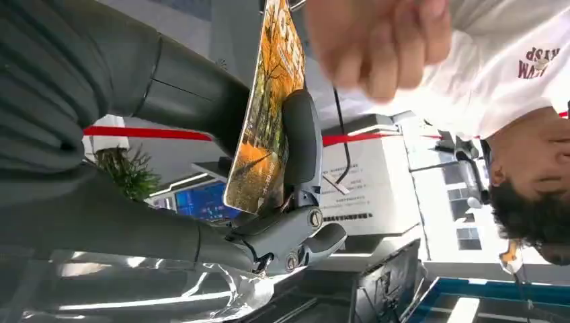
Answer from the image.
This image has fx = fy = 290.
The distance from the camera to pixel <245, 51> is 1220 mm.
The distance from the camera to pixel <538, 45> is 531 mm.
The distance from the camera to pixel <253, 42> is 1237 mm.
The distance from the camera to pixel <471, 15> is 564 mm.
